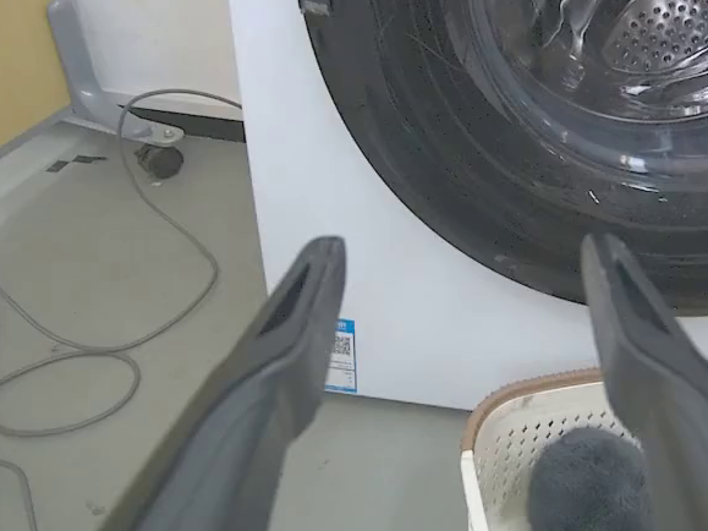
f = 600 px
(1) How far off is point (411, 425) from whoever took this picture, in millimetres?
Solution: 657 mm
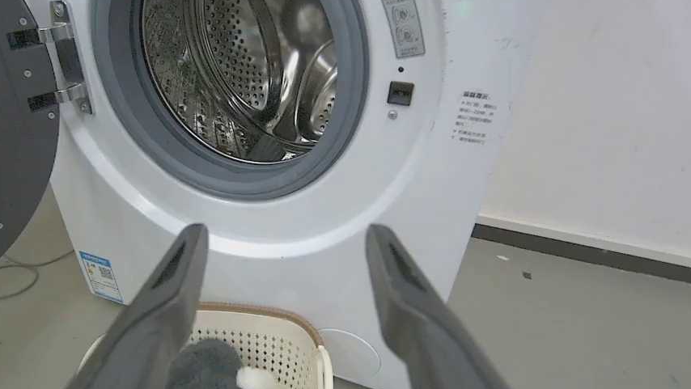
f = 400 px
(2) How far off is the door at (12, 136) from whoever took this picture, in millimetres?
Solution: 405 mm
